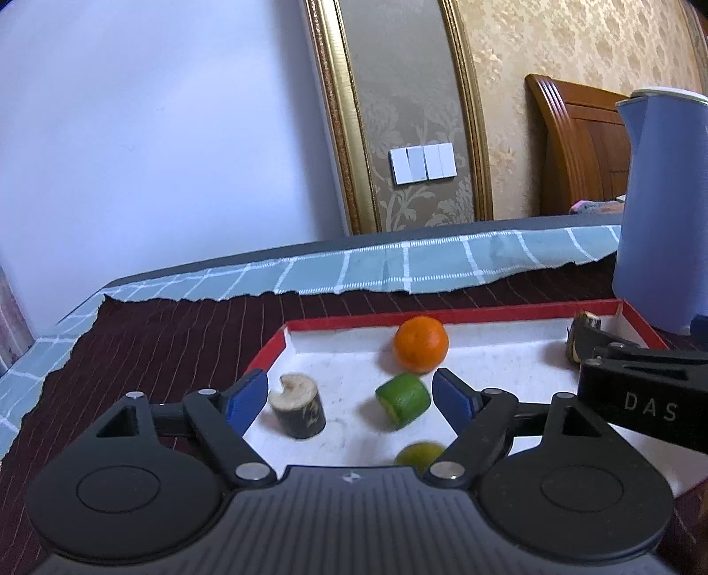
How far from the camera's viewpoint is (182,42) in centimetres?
62.2

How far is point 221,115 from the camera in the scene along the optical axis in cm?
73.5

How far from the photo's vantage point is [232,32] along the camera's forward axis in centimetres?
63.7

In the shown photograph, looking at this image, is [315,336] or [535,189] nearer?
[315,336]

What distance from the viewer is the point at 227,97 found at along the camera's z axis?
71.7cm

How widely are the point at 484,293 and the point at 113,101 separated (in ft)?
3.419

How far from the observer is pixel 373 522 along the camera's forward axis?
0.046m

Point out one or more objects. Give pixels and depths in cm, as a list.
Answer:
- orange [421,343]: 24.1 cm
- blue checked cloth [443,266]: 43.2 cm
- wooden headboard [580,146]: 76.2 cm

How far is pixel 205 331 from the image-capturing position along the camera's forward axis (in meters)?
0.371

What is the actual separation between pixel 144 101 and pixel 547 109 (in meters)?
1.163

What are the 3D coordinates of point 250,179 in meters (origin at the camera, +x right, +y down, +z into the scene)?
(-0.267, -0.303, 0.820)

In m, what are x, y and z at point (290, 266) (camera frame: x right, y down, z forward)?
(-0.096, -0.043, 0.518)

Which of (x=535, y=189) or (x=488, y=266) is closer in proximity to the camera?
(x=488, y=266)

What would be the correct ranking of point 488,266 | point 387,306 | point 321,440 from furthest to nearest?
point 488,266
point 387,306
point 321,440

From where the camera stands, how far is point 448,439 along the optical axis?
191mm

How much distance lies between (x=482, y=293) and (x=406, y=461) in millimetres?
236

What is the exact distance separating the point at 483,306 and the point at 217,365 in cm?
27.7

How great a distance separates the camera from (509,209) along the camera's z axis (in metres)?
0.931
